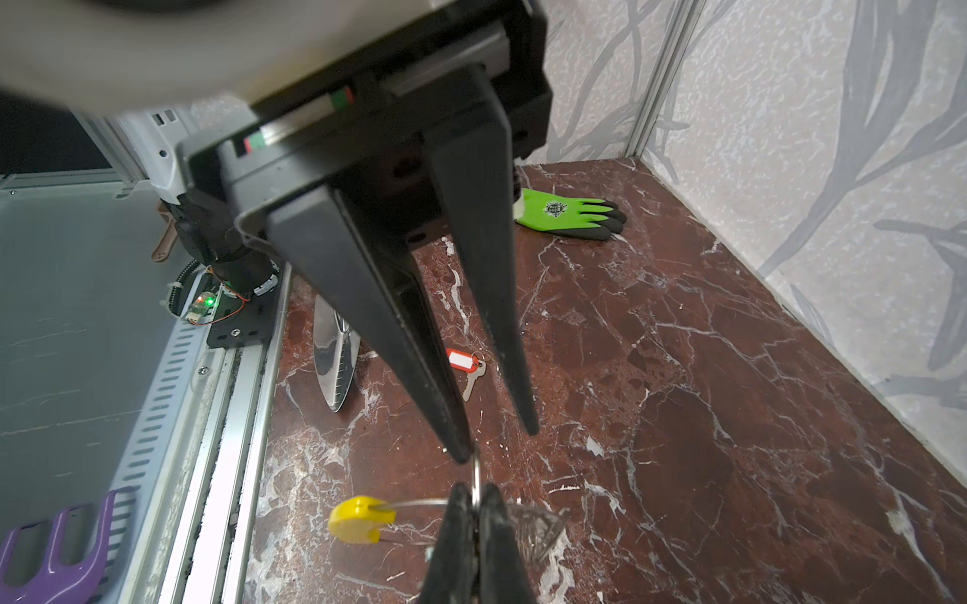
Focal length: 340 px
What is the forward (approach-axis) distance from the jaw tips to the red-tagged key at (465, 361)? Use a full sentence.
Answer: The forward distance from the fingertips along the gripper's pointing direction to the red-tagged key at (465, 361) is 11.1 inches.
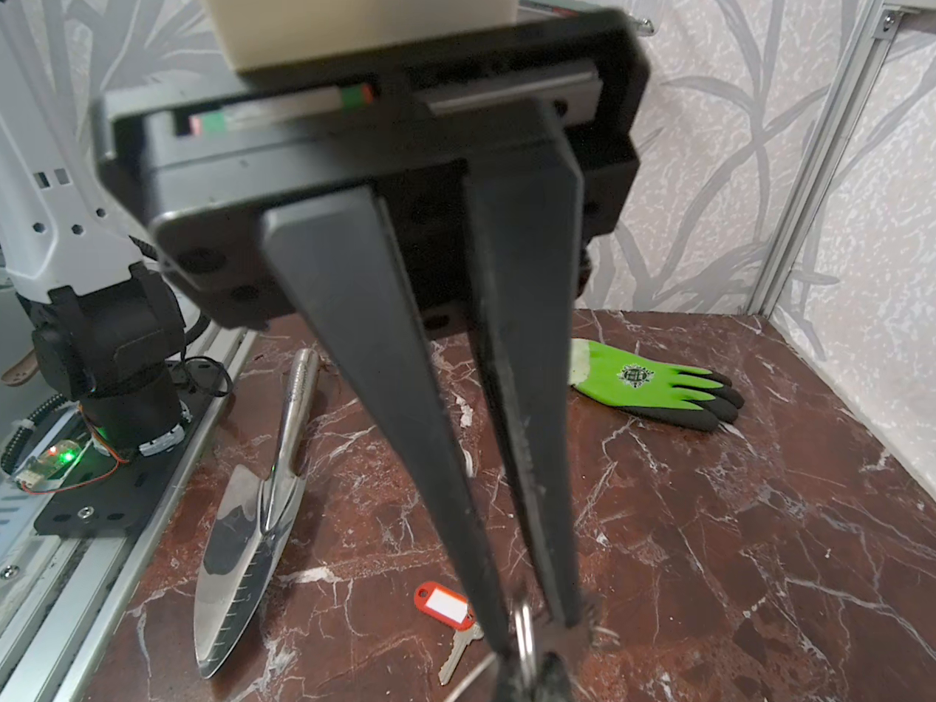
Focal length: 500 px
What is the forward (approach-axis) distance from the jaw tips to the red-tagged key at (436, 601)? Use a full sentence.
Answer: The forward distance from the fingertips along the gripper's pointing direction to the red-tagged key at (436, 601) is 7.8 inches.
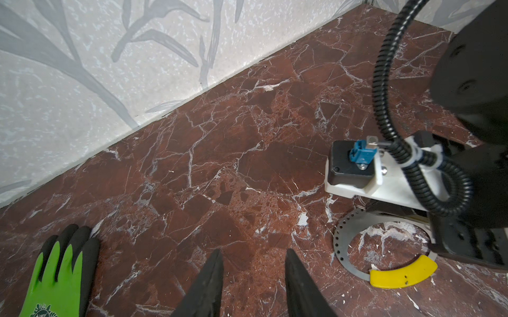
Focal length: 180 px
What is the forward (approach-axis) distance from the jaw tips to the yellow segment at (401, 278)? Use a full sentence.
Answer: The forward distance from the fingertips along the gripper's pointing direction to the yellow segment at (401, 278) is 2.7 inches.
